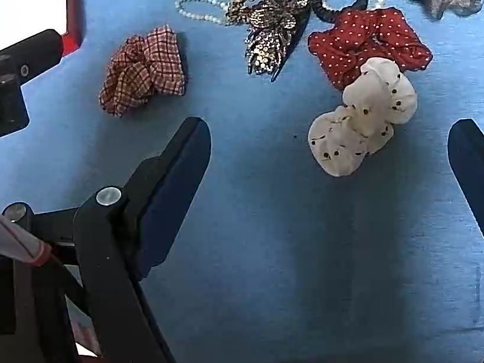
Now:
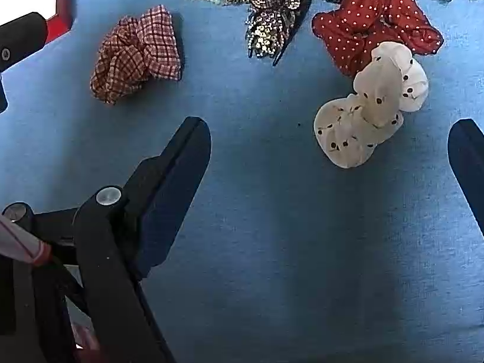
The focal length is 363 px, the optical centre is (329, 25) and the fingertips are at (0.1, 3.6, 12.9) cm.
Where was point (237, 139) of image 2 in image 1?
[236, 149]
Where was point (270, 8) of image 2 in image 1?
[267, 28]
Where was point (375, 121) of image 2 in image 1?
[363, 131]
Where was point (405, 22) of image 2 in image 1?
[395, 39]
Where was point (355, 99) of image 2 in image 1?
[344, 110]
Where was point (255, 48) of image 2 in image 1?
[254, 65]
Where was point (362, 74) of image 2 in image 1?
[350, 88]
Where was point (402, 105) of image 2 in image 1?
[391, 117]
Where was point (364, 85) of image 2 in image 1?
[352, 97]
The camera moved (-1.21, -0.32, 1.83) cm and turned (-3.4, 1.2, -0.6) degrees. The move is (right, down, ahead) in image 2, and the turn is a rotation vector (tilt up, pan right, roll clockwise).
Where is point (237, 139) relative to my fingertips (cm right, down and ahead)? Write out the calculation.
Same point in image 1: (236, 149)
Lens distortion: too large to triangulate
Depth by eye ≈ 26.3 cm
Right of the camera ≈ -7.1 cm
Down from the camera ≈ 8.7 cm
Offset = (right, down, depth) - fingertips = (-7.1, 8.7, 26.3) - (0.1, 3.6, 12.9) = (-7.2, 5.1, 13.4) cm
Is that point where the fingertips would close? no
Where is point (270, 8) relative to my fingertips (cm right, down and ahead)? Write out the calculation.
Same point in image 1: (267, 28)
Lens distortion: small
Corrected for the turn = (267, 28) rotated by (3.4, -1.2, 0.6) degrees = (259, 6)
Shift in x = 259 - 270 = -11 px
Pixels from centre = 259 - 329 = -70 px
Depth = (focal length × move right - pixels from centre × move ahead) / shift = (363 × (-1.21) - (-70) × 1.83) / (-11) = (-439.23 - (-128.1)) / (-11) = -311.13 / (-11) = 28.3 cm
Right of the camera = (x - centre x) × depth / focal length = (270 - 329) × 28.3 / 363 = -4.6 cm
Down from the camera = (y - centre y) × depth / focal length = (8 - 25) × 28.3 / 363 = -1.3 cm
Offset = (right, down, depth) - fingertips = (-4.6, -1.3, 28.3) - (0.1, 3.6, 12.9) = (-4.7, -4.9, 15.4) cm
Is that point where the fingertips would close? no
